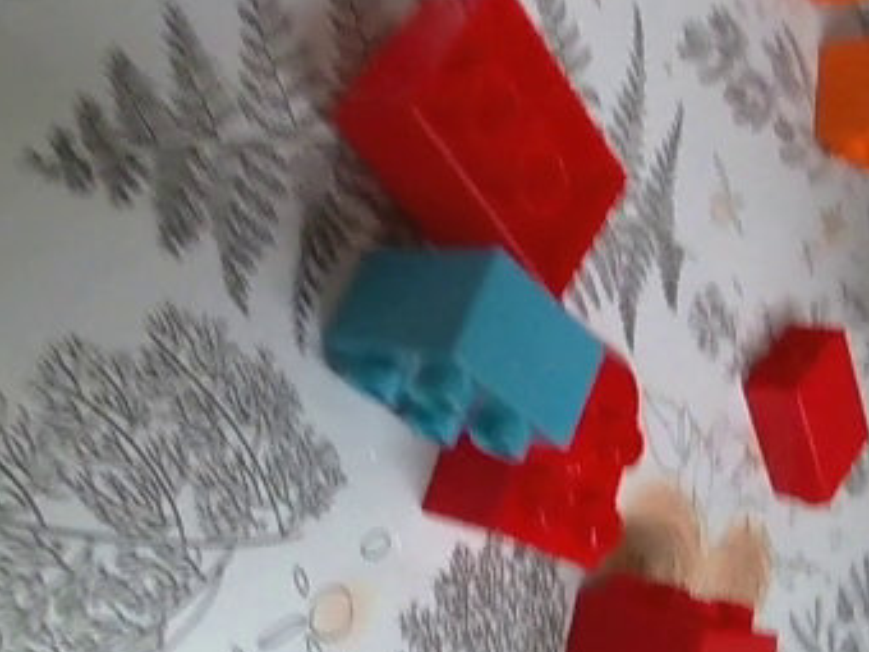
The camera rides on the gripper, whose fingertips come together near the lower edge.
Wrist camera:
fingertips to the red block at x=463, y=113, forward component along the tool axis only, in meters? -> Around 0.084 m to go.
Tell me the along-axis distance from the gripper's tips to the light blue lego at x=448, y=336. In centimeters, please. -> Something like 5.8 cm.
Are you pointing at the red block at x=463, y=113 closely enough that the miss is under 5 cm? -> Yep
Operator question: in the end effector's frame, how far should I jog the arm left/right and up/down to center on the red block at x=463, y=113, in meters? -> Shift 0.003 m right and 0.024 m up.
